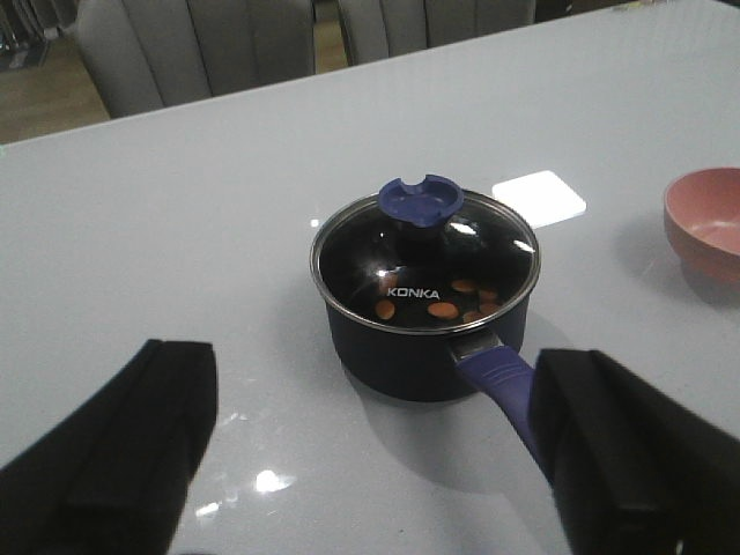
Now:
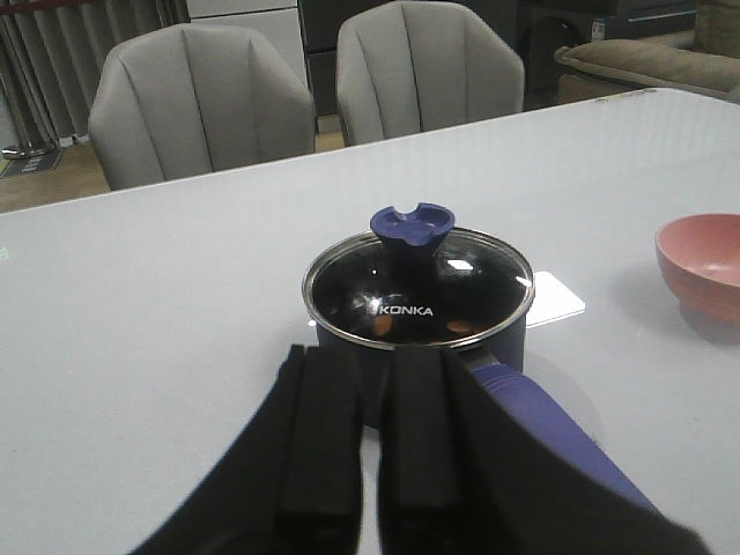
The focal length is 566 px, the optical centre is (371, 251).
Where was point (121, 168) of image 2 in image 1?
[113, 83]
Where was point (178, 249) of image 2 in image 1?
[181, 190]
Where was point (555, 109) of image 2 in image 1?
[570, 20]
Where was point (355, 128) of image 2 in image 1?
[356, 33]
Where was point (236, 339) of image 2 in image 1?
[246, 294]
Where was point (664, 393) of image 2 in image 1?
[658, 357]
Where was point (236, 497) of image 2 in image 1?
on the gripper
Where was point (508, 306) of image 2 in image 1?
[512, 285]
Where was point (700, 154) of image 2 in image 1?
[718, 79]
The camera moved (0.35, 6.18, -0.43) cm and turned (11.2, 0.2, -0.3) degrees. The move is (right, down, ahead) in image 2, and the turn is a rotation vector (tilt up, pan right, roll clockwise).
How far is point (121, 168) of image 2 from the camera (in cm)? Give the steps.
Same point in image 1: (113, 83)
Lens distortion: small
Without the rotation = (113, 83) rotated by (-11.2, -0.2, 0.3) degrees = (121, 197)
Parallax in y = 197 - 168 = 29 px
Pixels from centre = 197 - 251 = -54 px
Depth = (focal length × move down - pixels from centre × move ahead) / parallax = (566 × 6.18 - (-54) × (-0.43)) / 29 = (3497.88 - 23.22) / 29 = 3474.66 / 29 = 119.8 cm
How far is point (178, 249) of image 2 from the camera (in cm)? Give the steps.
Same point in image 1: (181, 190)
Lens distortion: small
Without the rotation = (181, 190) rotated by (-11.2, -0.2, 0.3) degrees = (179, 300)
Parallax in y = 300 - 249 = 51 px
Pixels from centre = 300 - 251 = 49 px
Depth = (focal length × move down - pixels from centre × move ahead) / parallax = (566 × 6.18 - 49 × (-0.43)) / 51 = (3497.88 - (-21.07)) / 51 = 3518.95 / 51 = 69.0 cm
